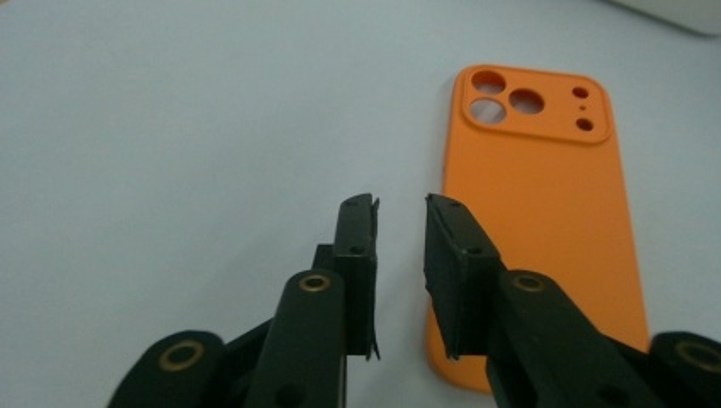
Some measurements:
<question>What's the z-distance of the case near (536, 211) from the camera? A rough figure will do. Write numbers in words.</question>
<answer>One hundred fifty-one millimetres.</answer>
<question>What's the z-distance of the spot at pixel (653, 182) from the camera? A rough figure will do. Write numbers in words.</question>
<answer>One hundred sixty-seven millimetres.</answer>
<question>What's the z-distance of the spot at pixel (194, 213) from the camera? A rough figure will do. Write numbers in words.</question>
<answer>One hundred sixty-six millimetres.</answer>
<question>What's the z-distance of the spot at pixel (143, 73) from the camera? A rough figure will do. Write numbers in words.</question>
<answer>Two hundred nine millimetres.</answer>
<question>What's the z-distance of the spot at pixel (189, 29) from the camera? A rough figure will do. Write numbers in words.</question>
<answer>Two hundred twenty-seven millimetres.</answer>
<question>What's the z-distance of the spot at pixel (670, 90) from the camera? A rough figure will do. Write numbers in words.</question>
<answer>One hundred ninety-two millimetres.</answer>
<question>Any idea how far the spot at pixel (194, 213) is from the case near (536, 211)? A rough figure will do. Write numbers in words.</question>
<answer>One hundred forty-eight millimetres.</answer>
